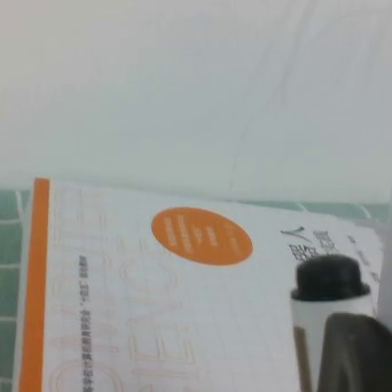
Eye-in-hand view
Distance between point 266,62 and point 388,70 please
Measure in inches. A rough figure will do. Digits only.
3

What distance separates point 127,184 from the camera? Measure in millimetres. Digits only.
436

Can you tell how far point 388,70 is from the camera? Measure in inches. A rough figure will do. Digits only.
18

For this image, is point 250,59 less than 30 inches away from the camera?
yes

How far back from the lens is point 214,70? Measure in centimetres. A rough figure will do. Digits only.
41

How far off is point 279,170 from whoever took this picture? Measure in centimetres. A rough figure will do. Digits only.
47

